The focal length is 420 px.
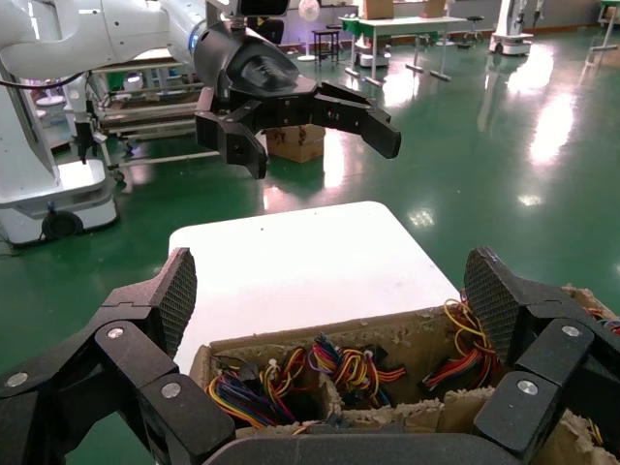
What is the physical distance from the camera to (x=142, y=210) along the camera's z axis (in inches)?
100.05

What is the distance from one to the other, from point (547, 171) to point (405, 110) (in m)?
1.440

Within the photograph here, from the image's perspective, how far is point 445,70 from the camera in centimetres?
497.0

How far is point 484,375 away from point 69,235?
2463mm

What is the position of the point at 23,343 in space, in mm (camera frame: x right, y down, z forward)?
(-1168, 453, 1681)

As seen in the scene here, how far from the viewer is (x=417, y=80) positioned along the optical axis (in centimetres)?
465.6

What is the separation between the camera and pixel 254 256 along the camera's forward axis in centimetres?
94.7

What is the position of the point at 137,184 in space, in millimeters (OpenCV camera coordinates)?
(-1172, -325, 2836)

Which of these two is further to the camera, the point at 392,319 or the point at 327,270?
the point at 327,270

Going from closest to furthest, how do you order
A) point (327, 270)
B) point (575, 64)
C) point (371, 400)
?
point (371, 400), point (327, 270), point (575, 64)

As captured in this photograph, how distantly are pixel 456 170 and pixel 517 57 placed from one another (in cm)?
351.3

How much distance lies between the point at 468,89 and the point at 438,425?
178.30 inches

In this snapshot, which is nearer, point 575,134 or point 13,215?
point 13,215

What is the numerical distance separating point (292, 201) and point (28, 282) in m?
1.454

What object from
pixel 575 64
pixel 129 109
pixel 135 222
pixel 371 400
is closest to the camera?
pixel 371 400

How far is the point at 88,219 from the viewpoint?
91.78 inches

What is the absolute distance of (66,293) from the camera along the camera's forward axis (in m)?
1.942

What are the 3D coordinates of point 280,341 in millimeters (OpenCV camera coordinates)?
(-28, 101, 390)

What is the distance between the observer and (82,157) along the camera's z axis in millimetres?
2446

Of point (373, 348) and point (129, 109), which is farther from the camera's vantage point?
point (129, 109)

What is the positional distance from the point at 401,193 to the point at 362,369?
92.03 inches

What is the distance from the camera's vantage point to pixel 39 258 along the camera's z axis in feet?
7.124

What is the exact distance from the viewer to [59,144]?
126.30 inches
